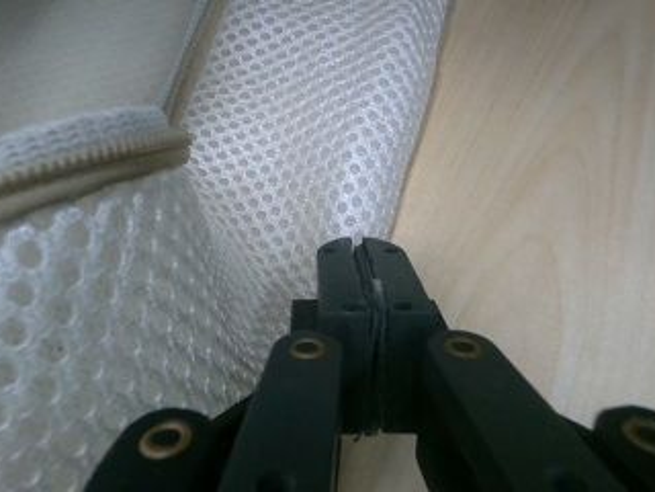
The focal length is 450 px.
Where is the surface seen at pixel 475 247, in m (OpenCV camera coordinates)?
(0.040, 0.000, 0.119)

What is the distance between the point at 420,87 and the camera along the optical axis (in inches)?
5.20

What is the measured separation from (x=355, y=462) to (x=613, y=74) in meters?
0.133

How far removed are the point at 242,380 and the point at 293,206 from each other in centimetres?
4.4

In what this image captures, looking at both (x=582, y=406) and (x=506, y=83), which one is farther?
(x=506, y=83)

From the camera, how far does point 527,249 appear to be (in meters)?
0.119

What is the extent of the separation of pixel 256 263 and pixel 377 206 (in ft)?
0.107

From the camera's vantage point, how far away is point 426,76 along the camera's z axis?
0.438 ft

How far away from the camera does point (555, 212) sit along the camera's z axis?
0.122 metres

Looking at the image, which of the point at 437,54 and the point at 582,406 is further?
the point at 437,54

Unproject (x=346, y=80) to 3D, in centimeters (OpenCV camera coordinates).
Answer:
(0.5, -4.6, 12.4)

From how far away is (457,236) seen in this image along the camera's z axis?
4.73 inches

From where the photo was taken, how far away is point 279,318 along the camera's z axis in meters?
0.105

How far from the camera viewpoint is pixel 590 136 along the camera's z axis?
0.129 m

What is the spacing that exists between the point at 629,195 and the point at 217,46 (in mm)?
126

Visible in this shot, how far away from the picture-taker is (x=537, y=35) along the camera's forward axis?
139 millimetres

